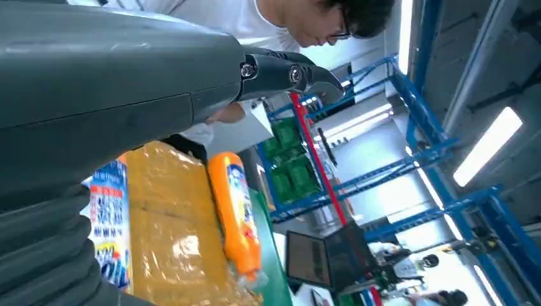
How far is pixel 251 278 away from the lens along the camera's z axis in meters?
0.549
